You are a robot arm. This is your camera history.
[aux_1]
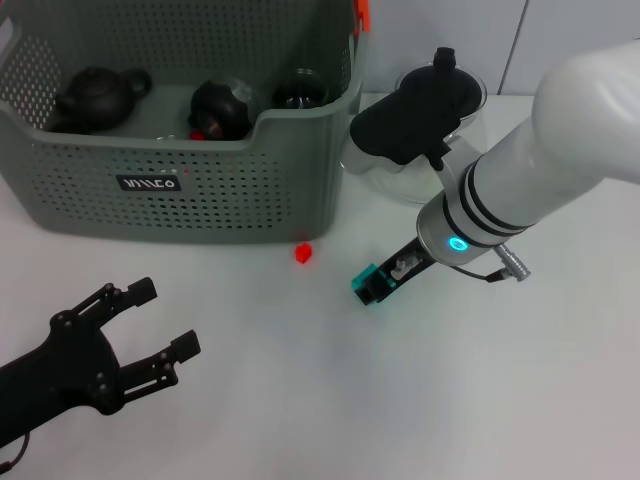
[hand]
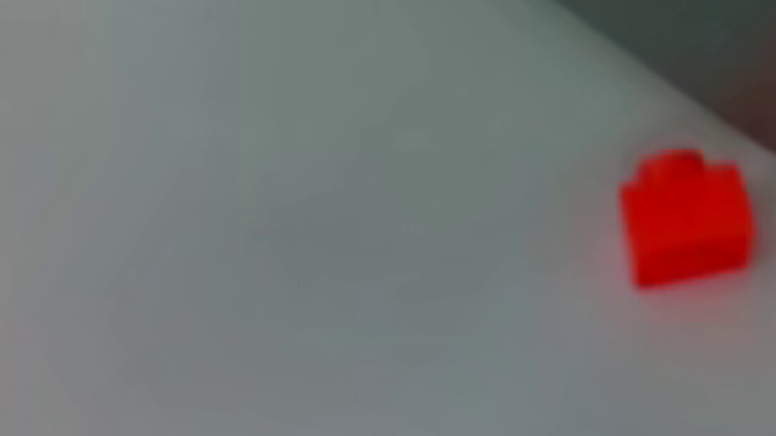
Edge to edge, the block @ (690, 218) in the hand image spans 1.6 centimetres.
